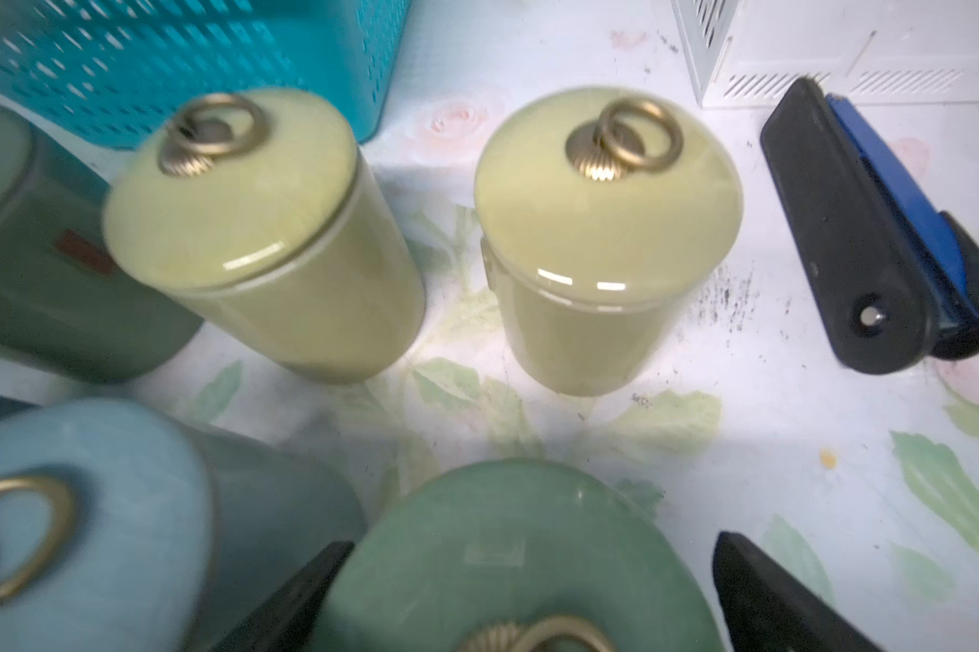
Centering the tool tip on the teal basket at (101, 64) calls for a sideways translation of 0.23 m to the left.
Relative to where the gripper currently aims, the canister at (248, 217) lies 0.08 m to the left and 0.07 m up.
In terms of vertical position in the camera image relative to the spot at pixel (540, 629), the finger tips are further up.
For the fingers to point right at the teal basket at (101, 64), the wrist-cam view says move up.
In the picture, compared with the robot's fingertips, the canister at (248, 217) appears higher.
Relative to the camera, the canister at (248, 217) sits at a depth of 0.11 m.
